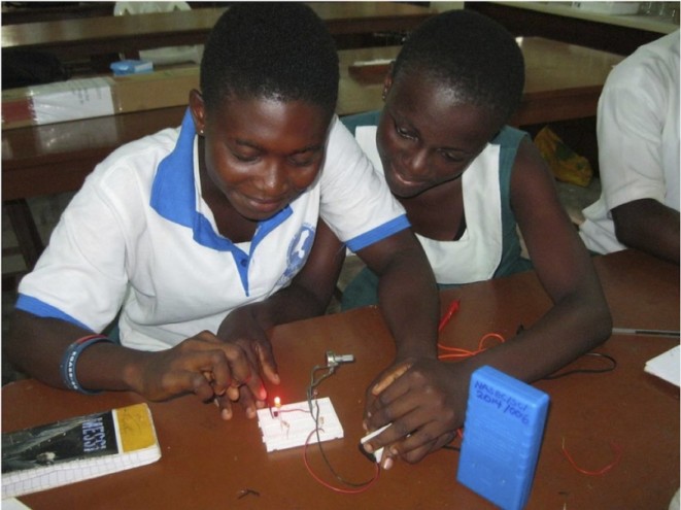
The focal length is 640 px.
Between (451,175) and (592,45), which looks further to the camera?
(592,45)

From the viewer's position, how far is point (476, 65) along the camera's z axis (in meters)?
1.18

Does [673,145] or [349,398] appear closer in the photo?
[349,398]

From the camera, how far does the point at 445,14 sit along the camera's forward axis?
1316 millimetres

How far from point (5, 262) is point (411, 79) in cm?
275

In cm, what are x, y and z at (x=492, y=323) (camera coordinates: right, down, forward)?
(28, 13, 118)

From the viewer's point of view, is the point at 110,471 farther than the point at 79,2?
No

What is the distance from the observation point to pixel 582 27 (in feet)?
13.1

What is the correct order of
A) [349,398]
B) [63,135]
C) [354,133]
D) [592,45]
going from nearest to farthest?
[349,398] < [354,133] < [63,135] < [592,45]

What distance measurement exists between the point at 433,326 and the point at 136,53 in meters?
2.96

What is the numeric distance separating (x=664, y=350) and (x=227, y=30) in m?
0.90

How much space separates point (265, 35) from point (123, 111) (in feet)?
4.86

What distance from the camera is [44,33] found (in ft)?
11.4

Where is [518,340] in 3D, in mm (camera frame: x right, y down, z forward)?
(298, 143, 1063)

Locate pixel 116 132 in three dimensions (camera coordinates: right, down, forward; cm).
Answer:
(-74, -40, 210)

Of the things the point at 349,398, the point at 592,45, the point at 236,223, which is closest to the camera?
the point at 349,398

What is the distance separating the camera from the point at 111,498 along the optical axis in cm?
79

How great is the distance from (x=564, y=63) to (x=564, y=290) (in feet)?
6.92

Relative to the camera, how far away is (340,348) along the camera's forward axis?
1093 mm

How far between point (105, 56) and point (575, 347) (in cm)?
353

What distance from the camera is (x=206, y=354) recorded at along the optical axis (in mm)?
902

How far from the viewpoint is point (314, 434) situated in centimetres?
89

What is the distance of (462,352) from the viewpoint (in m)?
1.09
